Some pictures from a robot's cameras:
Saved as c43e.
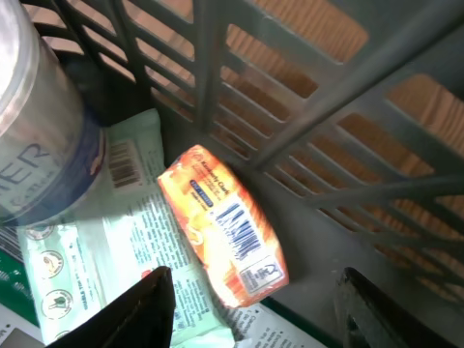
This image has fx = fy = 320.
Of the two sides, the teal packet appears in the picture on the left.
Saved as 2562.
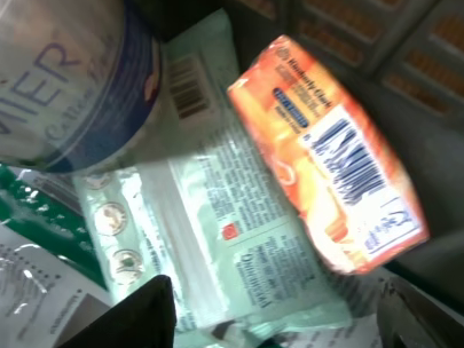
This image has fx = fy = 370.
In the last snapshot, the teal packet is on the left.
